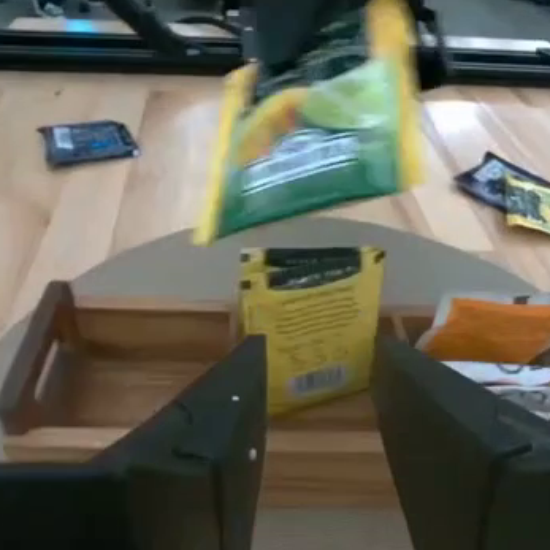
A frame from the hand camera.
Measure how far the tray seen at (143,333) is from the gripper's fingertips. Measure in cm. A rough figure will do. Return JSON.
Answer:
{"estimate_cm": 16}
